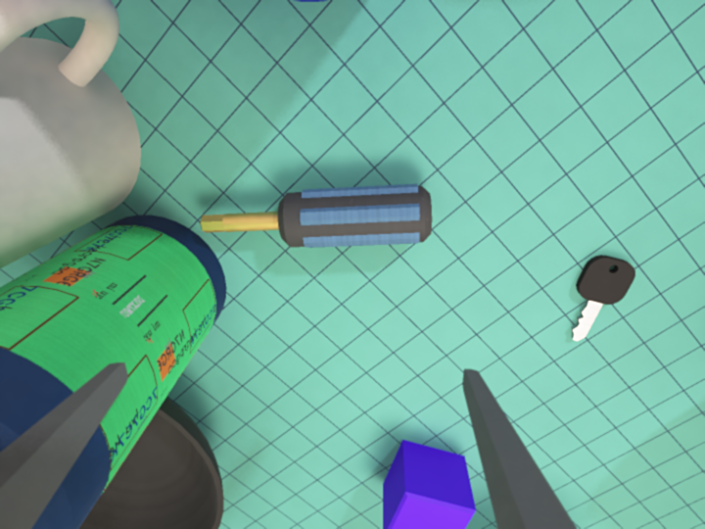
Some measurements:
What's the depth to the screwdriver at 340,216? 17.4 centimeters.
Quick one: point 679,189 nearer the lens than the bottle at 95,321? No.
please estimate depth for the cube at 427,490 22.1 centimeters.
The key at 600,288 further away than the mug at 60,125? Yes.
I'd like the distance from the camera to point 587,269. 19.8 centimeters.
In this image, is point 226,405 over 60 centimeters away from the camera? No.
